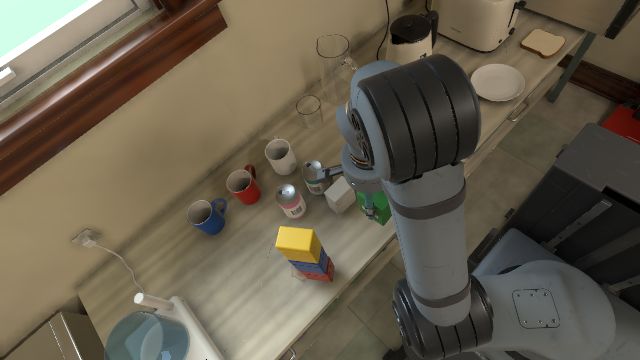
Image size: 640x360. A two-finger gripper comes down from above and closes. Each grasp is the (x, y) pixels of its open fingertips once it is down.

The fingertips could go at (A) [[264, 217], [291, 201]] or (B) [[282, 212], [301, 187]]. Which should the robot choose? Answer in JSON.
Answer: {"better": "B", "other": "finger_hits_object"}

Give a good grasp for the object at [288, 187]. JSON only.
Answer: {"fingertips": [[275, 206], [302, 190]]}

